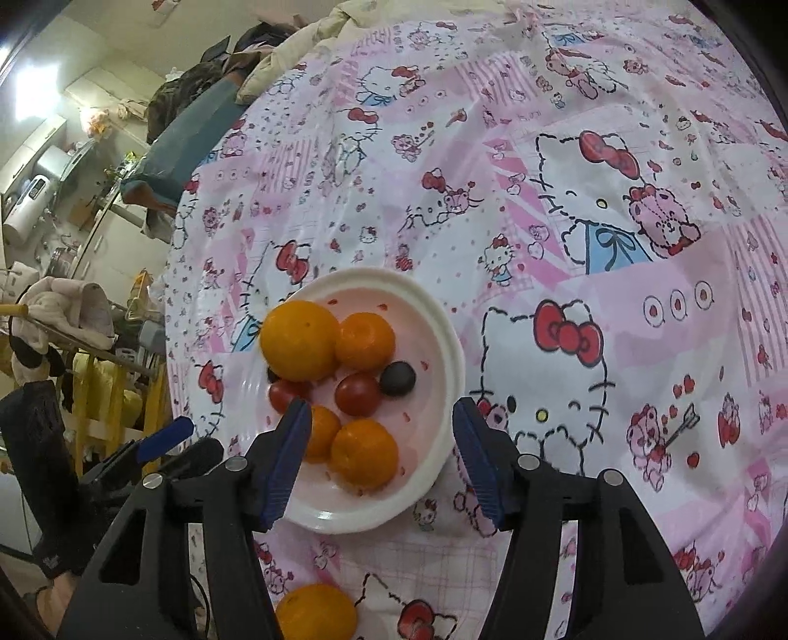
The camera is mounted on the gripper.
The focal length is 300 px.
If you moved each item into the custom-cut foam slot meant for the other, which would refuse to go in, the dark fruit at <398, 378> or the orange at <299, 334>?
the orange
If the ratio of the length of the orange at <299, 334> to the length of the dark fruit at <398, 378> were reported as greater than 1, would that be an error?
no
